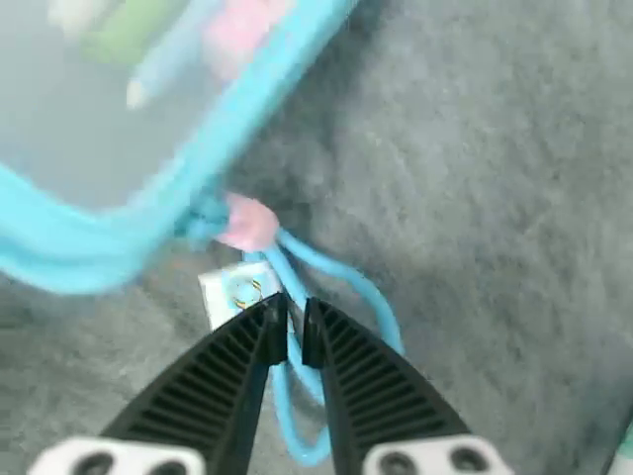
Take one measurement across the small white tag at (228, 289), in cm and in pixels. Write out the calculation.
Actual span ≈ 2.9 cm
Edge pixels: (204, 304), (269, 265)
Span in pixels = √((269 - 204)² + (304 - 265)²) = 76 px
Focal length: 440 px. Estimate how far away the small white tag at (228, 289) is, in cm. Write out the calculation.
Distance from the camera = focal length × actual span / span in pixels = 440 × 2.9 / 76 = 16.8 cm
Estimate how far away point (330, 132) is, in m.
0.186
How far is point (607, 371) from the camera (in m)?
0.180
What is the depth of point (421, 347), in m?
0.178
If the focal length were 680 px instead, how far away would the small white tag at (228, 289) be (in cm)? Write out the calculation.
Distance from the camera = focal length × actual span / span in pixels = 680 × 2.9 / 76 = 25.9 cm
